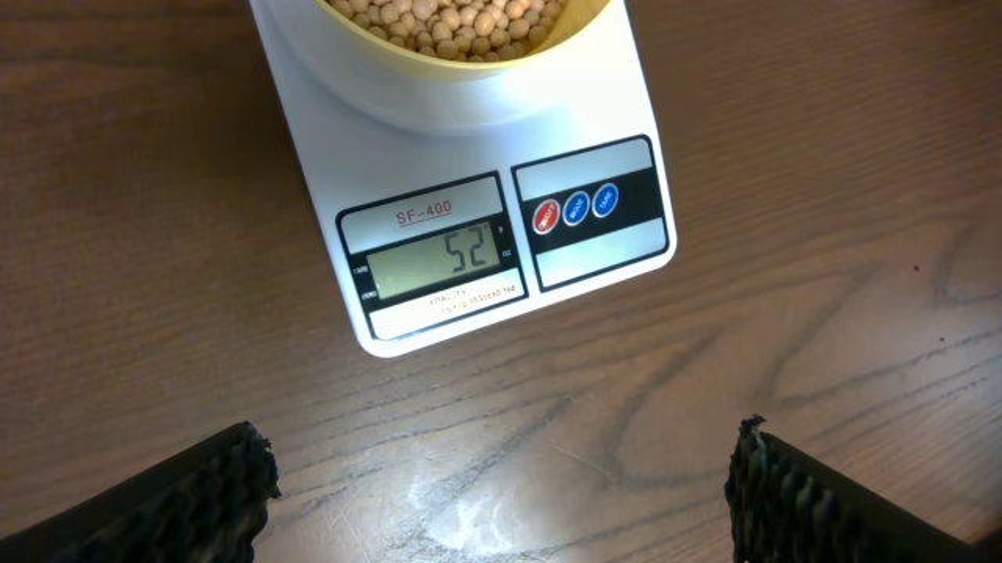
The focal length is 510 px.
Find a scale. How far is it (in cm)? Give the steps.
Location: (492, 208)
Endpoints: (308, 183), (642, 79)
Span in the image = sqrt((642 - 308)^2 + (183 - 79)^2) = 350 px
True span: about 15.0 cm
Distance = focal length * true span / span in the image = 510 * 15.0 / 350 = 21.9 cm
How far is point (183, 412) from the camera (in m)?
0.200
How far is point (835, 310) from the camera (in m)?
0.285
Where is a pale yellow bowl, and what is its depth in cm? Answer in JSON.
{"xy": [450, 71], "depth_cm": 15.3}
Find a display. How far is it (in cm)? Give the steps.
Location: (450, 255)
Endpoints: (372, 277), (494, 242)
Span in the image = sqrt((494 - 372)^2 + (277 - 242)^2) = 127 px
True span: about 5.2 cm
Distance = focal length * true span / span in the image = 510 * 5.2 / 127 = 20.9 cm
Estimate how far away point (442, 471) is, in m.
0.228
